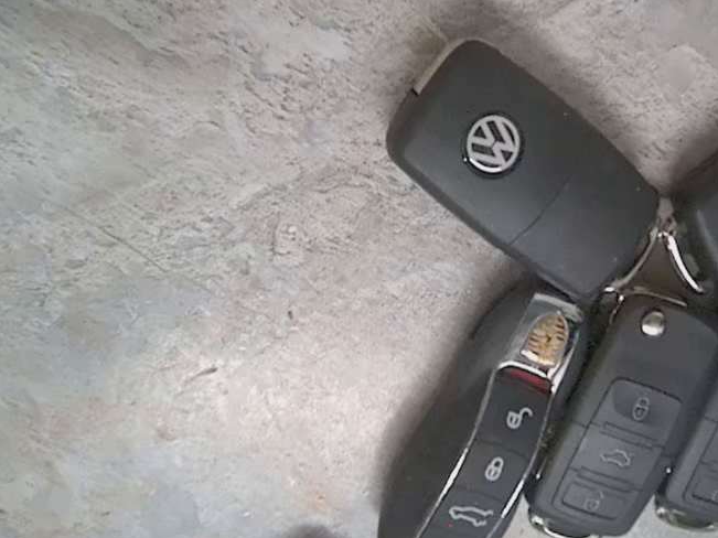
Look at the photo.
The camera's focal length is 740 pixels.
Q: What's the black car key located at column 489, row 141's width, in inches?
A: approx. 1.3 inches
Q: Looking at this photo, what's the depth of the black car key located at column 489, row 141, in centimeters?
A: approx. 15.6 centimeters
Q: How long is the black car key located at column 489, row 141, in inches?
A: approx. 2.5 inches
